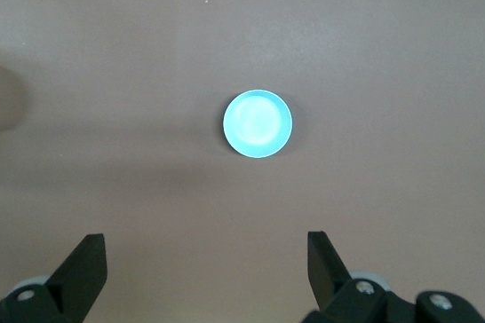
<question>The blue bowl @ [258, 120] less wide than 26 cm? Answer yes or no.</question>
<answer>yes</answer>
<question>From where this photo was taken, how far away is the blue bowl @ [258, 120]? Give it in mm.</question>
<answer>638</answer>
